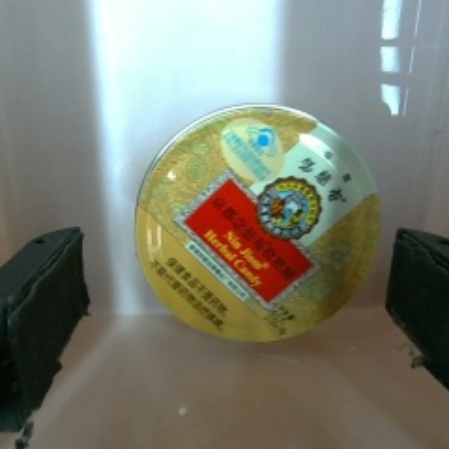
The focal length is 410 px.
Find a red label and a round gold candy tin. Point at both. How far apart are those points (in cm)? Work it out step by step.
Red label: at (270, 264), depth ≈ 11.5 cm
Round gold candy tin: at (259, 201), depth ≈ 11.0 cm
Difference across the image ≈ 1.8 cm
Depth difference = 11.5 - 11.0 = 0.5 cm
Distance = sqrt(difference across the image^2 + depth difference^2) = sqrt(1.8^2 + 0.5^2) = 1.9 cm
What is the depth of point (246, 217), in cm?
11.1
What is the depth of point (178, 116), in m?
0.128
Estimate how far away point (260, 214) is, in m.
0.111
